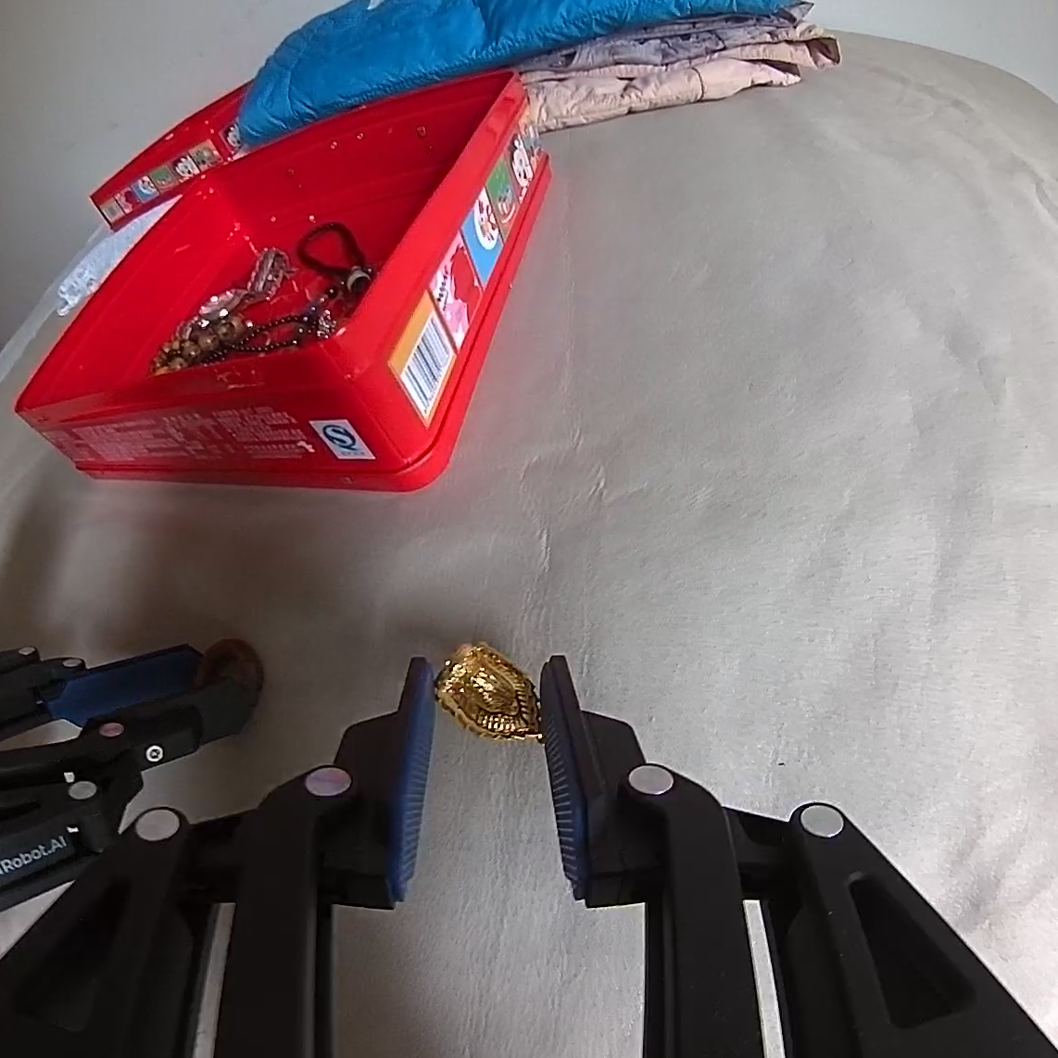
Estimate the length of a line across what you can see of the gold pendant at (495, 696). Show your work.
Physical span ≈ 1.9 cm
Opposite edges: (467, 728), (520, 670)
Apparent span = sqrt((520 - 467)^2 + (728 - 670)^2) = 79 px
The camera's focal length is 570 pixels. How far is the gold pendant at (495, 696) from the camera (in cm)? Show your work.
Distance from the camera = focal length * physical span / apparent span = 570 * 1.9 / 79 = 13.7 cm
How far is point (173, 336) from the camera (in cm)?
31.4
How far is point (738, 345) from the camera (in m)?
0.181
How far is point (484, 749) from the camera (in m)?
0.143
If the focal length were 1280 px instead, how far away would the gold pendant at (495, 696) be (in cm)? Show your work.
Distance from the camera = focal length * physical span / apparent span = 1280 * 1.9 / 79 = 30.8 cm
